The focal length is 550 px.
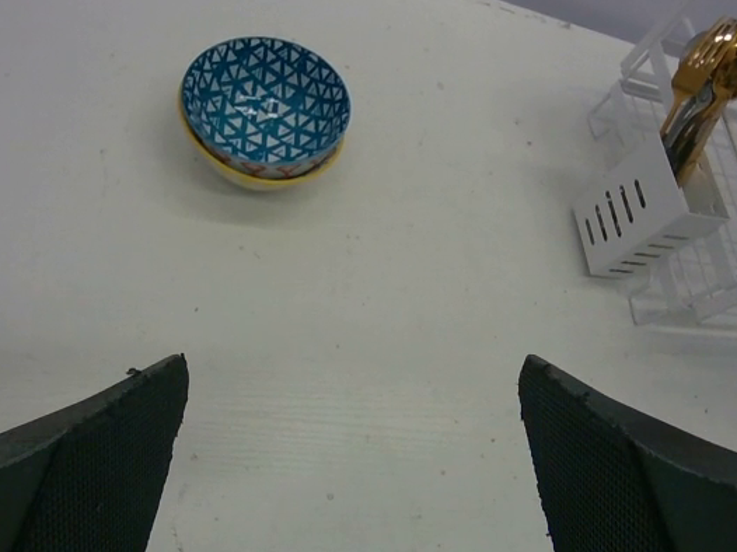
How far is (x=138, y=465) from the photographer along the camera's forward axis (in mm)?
119

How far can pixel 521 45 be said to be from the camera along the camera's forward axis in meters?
0.631

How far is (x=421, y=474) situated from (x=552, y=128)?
0.397 meters

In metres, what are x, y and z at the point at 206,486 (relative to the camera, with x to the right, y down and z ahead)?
(-0.102, 0.132, 0.337)

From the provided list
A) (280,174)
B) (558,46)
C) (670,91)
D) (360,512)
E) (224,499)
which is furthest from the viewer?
(558,46)

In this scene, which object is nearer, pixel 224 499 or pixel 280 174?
pixel 224 499

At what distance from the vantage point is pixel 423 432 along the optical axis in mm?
399

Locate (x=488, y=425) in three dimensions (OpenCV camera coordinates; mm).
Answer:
(93, 116, 418)

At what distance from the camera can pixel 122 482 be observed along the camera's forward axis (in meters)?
0.111

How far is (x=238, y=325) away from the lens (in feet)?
1.271

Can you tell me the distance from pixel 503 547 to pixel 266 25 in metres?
0.485

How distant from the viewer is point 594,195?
0.510 m

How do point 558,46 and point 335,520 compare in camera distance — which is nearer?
point 335,520

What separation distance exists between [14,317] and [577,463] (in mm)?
356

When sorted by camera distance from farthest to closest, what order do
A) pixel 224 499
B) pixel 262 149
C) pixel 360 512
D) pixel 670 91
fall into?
pixel 670 91 → pixel 262 149 → pixel 360 512 → pixel 224 499

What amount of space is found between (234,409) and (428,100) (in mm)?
351

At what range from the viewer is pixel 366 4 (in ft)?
1.872

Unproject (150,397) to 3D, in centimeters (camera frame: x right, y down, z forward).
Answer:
(-5.1, 2.8, 12.6)

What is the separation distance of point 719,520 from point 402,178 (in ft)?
1.466

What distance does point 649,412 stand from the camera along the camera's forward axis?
1.557 ft

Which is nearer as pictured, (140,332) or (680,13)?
(140,332)

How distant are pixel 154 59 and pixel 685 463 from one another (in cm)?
48.8

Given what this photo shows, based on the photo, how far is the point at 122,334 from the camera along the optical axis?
1.179 ft
